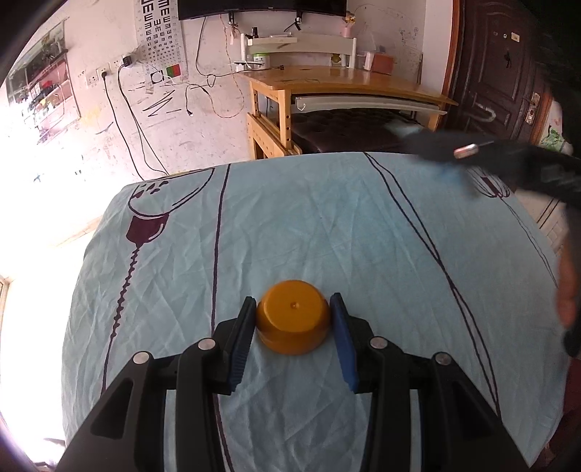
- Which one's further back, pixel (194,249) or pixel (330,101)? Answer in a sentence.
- The more distant is pixel (330,101).
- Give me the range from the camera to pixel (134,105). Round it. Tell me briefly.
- Around 84 centimetres.
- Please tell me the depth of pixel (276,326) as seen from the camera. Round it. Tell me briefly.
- Around 10 centimetres.
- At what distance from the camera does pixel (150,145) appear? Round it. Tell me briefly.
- Estimated at 106 centimetres.
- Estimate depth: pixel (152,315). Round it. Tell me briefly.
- 12 centimetres, roughly.
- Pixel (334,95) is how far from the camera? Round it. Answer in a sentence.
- The depth is 71 centimetres.
